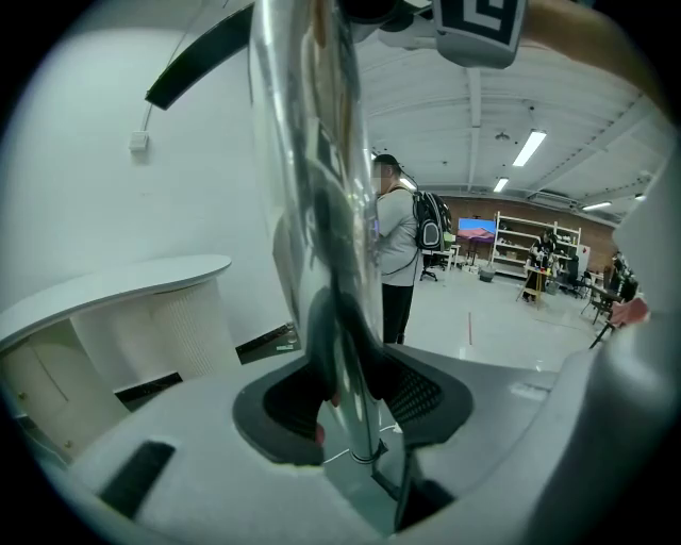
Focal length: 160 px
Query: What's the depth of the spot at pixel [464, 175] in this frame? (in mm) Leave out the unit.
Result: 3056
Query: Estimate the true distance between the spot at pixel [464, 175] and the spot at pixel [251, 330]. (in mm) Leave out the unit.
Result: 4946
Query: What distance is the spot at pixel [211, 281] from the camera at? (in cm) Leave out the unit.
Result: 46.2
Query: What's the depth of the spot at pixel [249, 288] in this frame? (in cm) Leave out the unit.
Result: 98.3
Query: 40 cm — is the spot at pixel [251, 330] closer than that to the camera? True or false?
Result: False.
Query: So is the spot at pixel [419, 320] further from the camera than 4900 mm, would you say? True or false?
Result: False.
